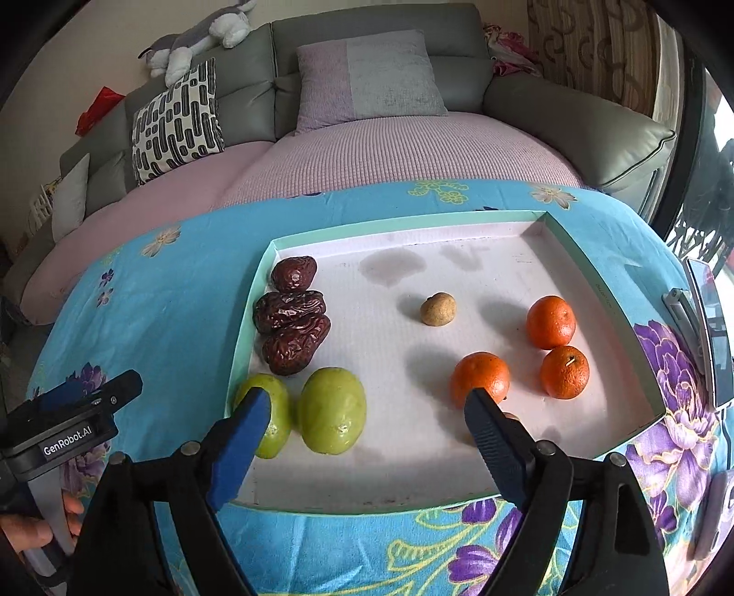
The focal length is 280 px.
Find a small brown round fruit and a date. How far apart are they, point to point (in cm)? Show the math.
Small brown round fruit: at (439, 309), depth ≈ 19.0 cm
Date: at (289, 350), depth ≈ 17.4 cm
Offset across the image ≈ 10.4 cm
Depth offset = 19.0 − 17.4 = 1.6 cm
Total distance = √(offset across the image² + depth offset²) = √(10.4² + 1.6²) = 10.5 cm
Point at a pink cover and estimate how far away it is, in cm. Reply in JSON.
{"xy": [454, 146], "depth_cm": 41.6}
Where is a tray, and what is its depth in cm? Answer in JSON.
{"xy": [414, 456], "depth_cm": 14.7}
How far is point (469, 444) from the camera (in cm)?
14.6
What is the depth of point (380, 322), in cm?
21.0
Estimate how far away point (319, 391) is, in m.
0.143
